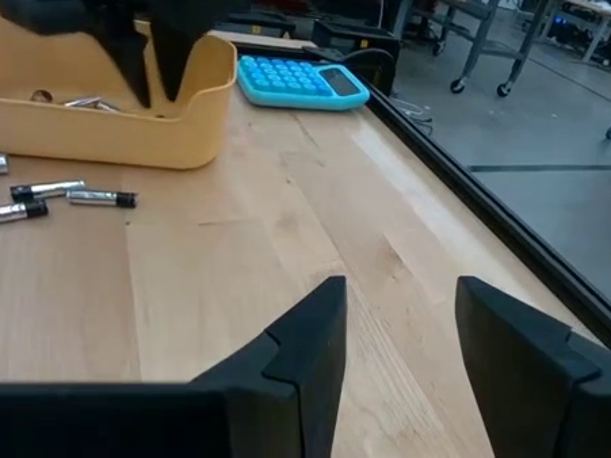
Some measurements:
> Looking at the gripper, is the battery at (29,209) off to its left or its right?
left
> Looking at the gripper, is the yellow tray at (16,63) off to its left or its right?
left
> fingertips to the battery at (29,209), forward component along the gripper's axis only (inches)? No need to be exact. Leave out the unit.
7
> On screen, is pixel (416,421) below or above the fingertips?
below
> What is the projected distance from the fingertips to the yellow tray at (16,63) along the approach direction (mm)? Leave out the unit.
300
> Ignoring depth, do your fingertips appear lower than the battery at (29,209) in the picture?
yes
